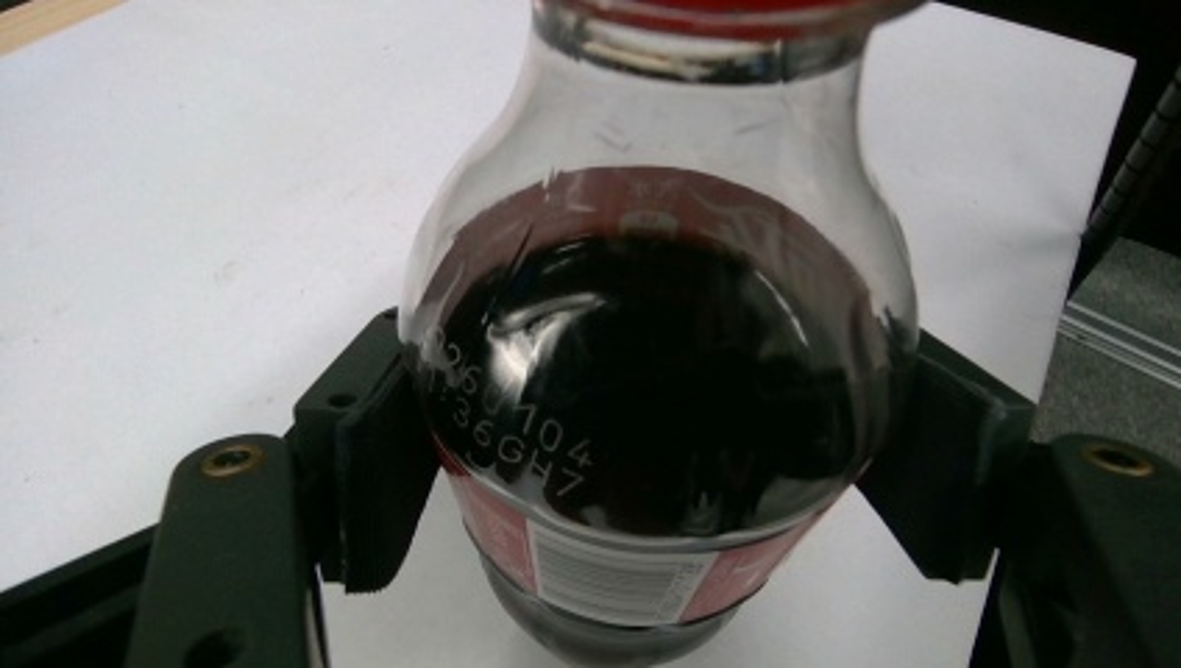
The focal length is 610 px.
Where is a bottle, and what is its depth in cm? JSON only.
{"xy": [658, 329], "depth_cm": 6.7}
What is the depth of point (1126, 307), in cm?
97.9
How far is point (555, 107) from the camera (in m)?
0.066
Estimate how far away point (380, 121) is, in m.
0.285
